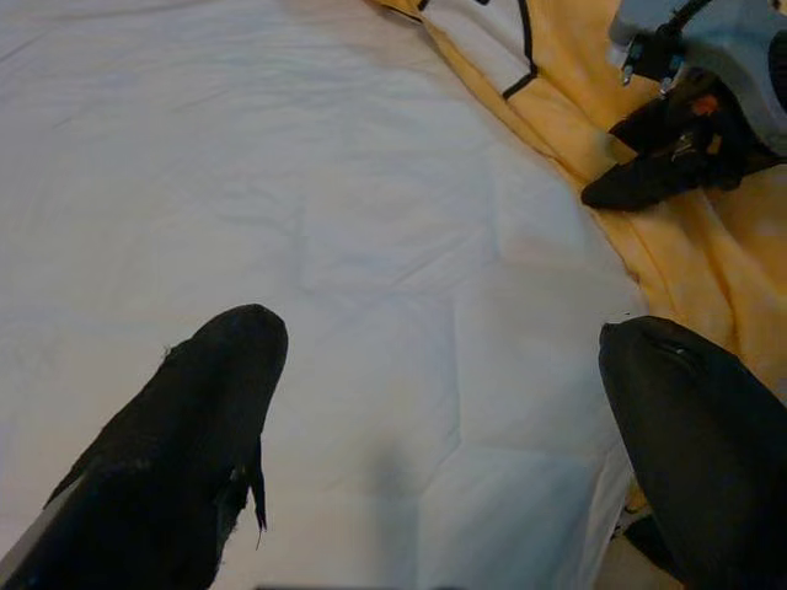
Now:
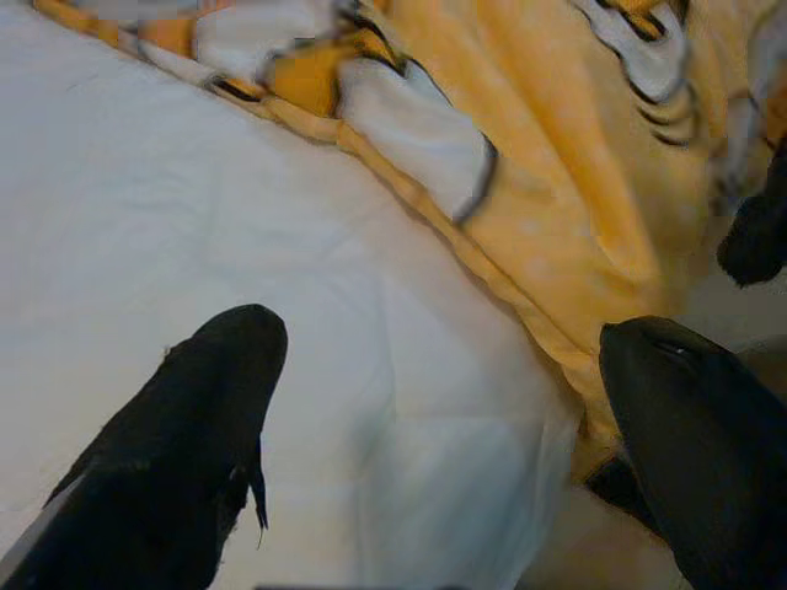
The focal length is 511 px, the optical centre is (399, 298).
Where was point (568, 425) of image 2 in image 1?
[624, 474]
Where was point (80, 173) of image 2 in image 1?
[184, 179]
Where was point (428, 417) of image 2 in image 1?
[491, 446]
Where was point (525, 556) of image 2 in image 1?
out of view
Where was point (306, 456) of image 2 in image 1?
[371, 469]
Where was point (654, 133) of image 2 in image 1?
hidden
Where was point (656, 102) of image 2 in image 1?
hidden
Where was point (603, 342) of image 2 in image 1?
on the gripper
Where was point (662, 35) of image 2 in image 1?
hidden
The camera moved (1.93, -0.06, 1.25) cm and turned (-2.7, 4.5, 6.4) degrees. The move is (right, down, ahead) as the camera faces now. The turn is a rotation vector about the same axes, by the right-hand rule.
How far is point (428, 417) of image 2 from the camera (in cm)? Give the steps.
In image 1: (491, 446)
Lens distortion: small
Corrected for the turn = (491, 446) rotated by (2.7, -4.5, -6.4) degrees = (463, 410)
Shift in x = 463 - 428 = 35 px
Pixels from centre = 463 - 399 = 64 px
Depth = (focal length * move right - pixels from centre * move ahead) / shift = (511 * 1.93 - 64 * 1.25) / 35 = (986.23 - 80) / 35 = 906.23 / 35 = 25.9 cm
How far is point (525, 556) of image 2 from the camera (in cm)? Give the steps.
In image 1: out of view, so can't triangulate
Estimated depth: about 29.7 cm
